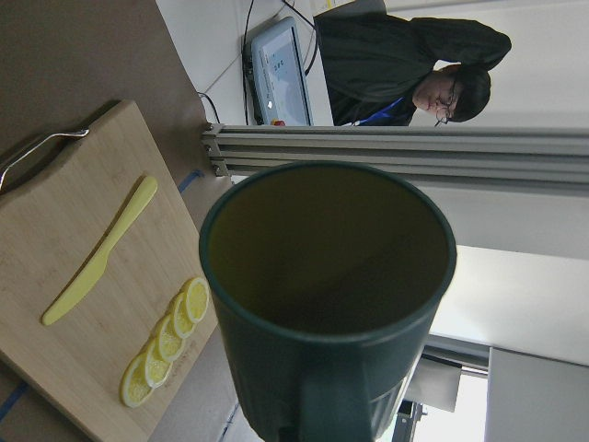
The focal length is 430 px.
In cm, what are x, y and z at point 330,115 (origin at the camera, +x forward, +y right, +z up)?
(132.2, 11.1, 33.3)

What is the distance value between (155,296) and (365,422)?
430 mm

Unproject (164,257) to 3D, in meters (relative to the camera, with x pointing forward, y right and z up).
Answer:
(0.498, -0.152, -0.039)

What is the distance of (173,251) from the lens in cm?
51.3

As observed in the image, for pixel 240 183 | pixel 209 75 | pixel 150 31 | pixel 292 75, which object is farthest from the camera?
pixel 292 75

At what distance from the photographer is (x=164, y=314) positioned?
507 mm

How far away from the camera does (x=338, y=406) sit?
0.334 feet

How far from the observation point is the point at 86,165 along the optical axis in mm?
388

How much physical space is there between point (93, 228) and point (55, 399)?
0.511 ft

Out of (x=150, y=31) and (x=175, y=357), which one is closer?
(x=150, y=31)

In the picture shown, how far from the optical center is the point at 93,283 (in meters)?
0.404

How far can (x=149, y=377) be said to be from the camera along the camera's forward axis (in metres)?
0.480

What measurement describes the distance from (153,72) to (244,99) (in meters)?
0.399

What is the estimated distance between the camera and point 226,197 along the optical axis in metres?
0.146

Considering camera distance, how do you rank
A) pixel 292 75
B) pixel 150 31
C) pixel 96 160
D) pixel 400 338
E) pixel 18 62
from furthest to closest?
1. pixel 292 75
2. pixel 150 31
3. pixel 96 160
4. pixel 18 62
5. pixel 400 338

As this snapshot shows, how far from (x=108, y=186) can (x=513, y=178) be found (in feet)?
1.334

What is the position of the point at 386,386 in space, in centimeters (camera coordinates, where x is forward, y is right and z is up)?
(12.5, 2.7, -4.8)

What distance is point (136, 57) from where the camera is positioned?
0.451m

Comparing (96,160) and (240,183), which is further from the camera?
(96,160)

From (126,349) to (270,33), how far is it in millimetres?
685

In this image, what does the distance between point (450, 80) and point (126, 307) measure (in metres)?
1.462

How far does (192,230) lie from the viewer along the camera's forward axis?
544 millimetres
